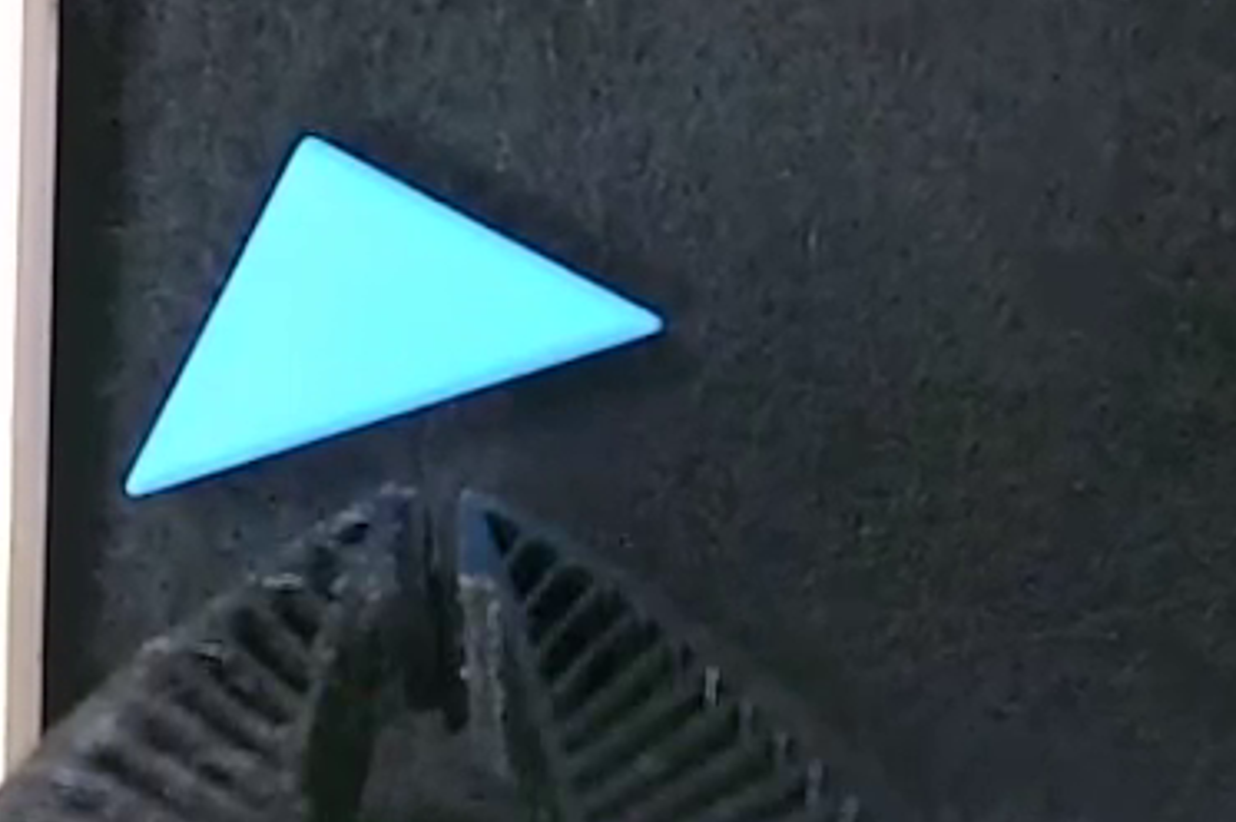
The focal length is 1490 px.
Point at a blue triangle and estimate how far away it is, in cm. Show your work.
Position in the image: (372, 303)
Endpoints: (310, 141), (396, 413)
Span in pixels = √((396 − 310)² + (413 − 141)²) = 285 px
Physical span ≈ 2.4 cm
Depth = focal length × physical span ÷ span in pixels = 1490 × 2.4 ÷ 285 = 12.5 cm
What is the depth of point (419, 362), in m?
0.126
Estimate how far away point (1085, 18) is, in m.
0.133
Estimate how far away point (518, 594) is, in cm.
12.0
